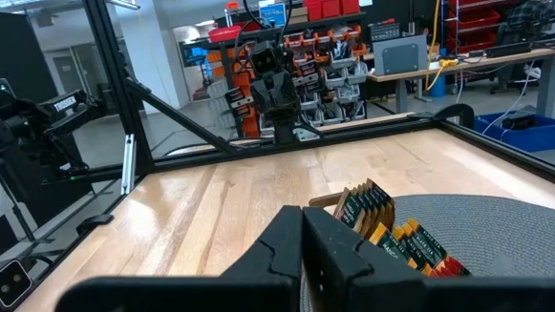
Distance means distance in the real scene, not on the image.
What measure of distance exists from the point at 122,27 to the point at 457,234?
16.916ft

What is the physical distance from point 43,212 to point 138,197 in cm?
228.3

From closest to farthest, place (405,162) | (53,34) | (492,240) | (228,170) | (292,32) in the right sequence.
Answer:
(492,240), (405,162), (228,170), (292,32), (53,34)

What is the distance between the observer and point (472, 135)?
2.066ft

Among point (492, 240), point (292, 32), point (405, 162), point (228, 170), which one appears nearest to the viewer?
point (492, 240)

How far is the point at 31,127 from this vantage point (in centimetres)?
73.1

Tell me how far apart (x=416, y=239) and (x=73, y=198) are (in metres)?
3.081

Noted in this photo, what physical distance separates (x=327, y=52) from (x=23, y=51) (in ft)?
7.324

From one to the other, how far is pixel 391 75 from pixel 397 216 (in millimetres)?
1917

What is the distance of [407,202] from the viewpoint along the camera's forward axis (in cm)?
45.2

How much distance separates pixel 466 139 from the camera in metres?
0.641

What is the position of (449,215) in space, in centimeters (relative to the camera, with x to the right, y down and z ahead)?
(22.3, 7.7, 40.8)

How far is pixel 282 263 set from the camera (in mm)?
65

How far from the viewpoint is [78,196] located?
2.747 metres

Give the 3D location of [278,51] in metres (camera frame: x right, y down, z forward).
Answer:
(0.002, -0.204, 0.611)

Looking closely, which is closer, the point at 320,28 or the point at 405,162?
the point at 405,162

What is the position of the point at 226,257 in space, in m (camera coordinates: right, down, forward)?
(-0.066, 0.132, 0.404)

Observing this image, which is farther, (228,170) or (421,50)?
(421,50)

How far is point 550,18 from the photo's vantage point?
121.26 inches

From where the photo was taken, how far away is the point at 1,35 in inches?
83.19

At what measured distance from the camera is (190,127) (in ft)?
2.502

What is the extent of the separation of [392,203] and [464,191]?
22.4cm

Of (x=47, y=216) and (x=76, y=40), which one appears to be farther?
(x=76, y=40)
